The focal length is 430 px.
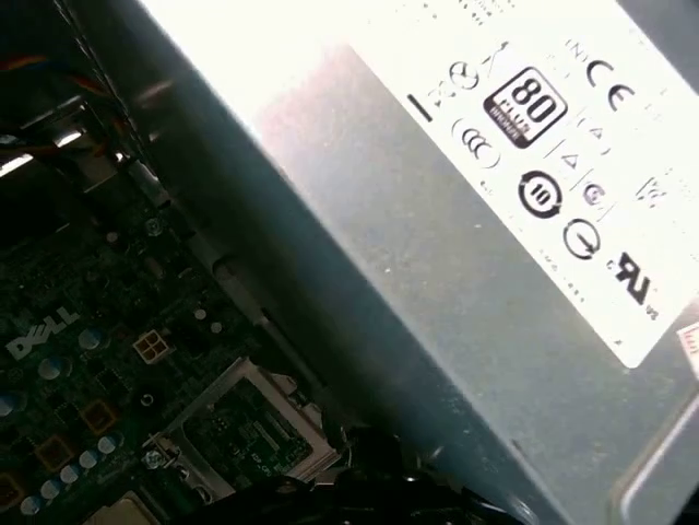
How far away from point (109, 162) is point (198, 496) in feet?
0.433

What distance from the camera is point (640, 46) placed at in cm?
6.8

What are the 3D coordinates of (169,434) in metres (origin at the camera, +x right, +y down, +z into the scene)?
(-0.070, 0.065, 0.169)

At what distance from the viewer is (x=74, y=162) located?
155 millimetres

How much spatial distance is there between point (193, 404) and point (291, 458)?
0.046m

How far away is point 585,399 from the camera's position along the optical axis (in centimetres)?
5.4

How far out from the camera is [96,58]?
11.4 centimetres

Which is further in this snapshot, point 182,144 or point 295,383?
point 295,383

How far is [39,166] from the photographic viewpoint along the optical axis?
5.85 inches

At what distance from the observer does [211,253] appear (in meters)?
0.193

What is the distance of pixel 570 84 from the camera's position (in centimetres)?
6.3

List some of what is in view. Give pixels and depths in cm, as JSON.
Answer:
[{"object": "white label", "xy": [564, 232], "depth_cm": 5.8}]

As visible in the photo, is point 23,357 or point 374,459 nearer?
point 374,459

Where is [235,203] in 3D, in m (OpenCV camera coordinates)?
(-0.024, -0.014, 0.092)

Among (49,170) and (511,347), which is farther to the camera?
(49,170)

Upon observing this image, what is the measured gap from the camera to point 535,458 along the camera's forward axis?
2.03 inches

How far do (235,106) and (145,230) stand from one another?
0.150 meters
